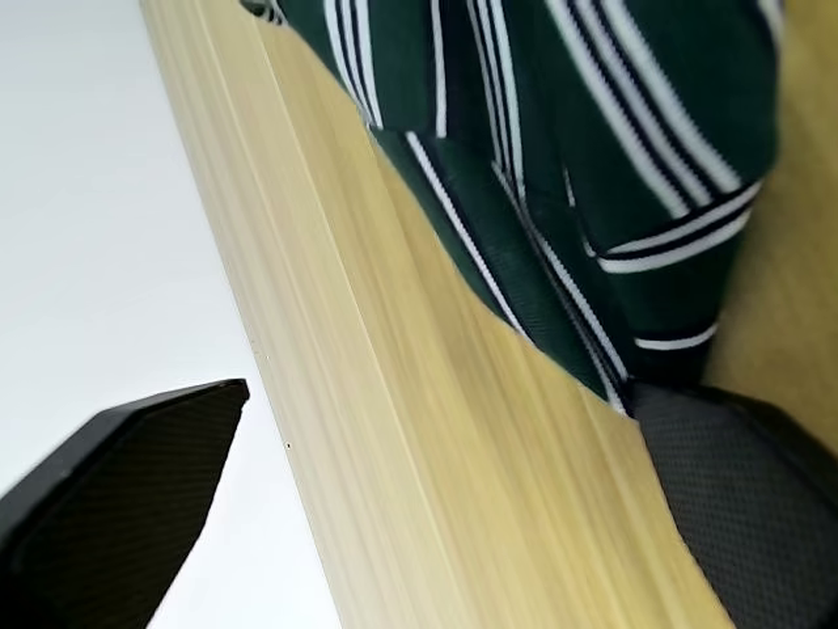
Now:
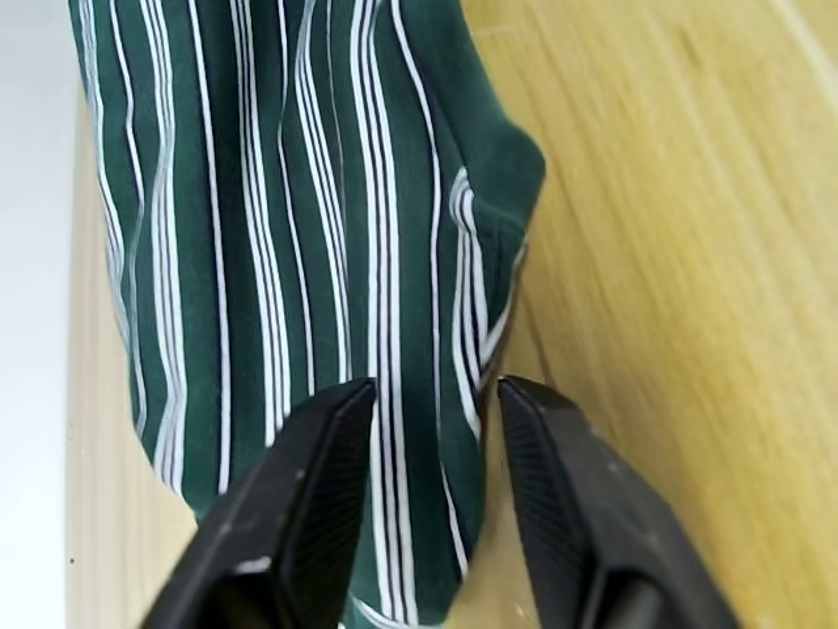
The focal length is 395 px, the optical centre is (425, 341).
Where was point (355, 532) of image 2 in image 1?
on the gripper
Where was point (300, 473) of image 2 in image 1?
on the gripper
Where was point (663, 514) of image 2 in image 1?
on the gripper
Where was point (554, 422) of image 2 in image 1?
on the gripper
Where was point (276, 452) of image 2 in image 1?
on the gripper
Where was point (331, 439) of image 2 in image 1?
on the gripper
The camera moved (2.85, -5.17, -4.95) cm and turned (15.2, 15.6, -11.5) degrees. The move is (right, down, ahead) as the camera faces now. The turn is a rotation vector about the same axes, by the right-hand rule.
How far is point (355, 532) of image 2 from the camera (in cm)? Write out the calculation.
Match in image 1: it moves with the camera, so can't triangulate
Estimated depth ≈ 7.8 cm
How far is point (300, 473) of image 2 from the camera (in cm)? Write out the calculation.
Match in image 1: it moves with the camera, so can't triangulate
Estimated depth ≈ 6.1 cm
